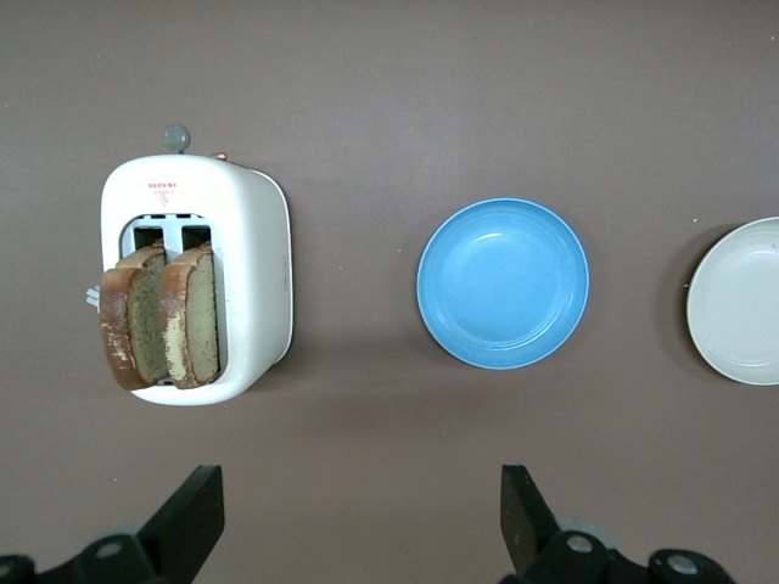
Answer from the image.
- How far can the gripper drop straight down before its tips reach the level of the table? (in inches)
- 16.2 in
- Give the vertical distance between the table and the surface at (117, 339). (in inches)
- 9.2 in
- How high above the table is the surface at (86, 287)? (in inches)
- 0.0 in
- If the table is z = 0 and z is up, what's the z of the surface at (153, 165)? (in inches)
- 6.4 in
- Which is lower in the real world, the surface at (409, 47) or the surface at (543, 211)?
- the surface at (409, 47)
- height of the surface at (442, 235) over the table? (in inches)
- 0.7 in
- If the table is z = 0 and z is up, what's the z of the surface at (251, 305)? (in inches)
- 6.0 in
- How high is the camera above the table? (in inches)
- 22.3 in
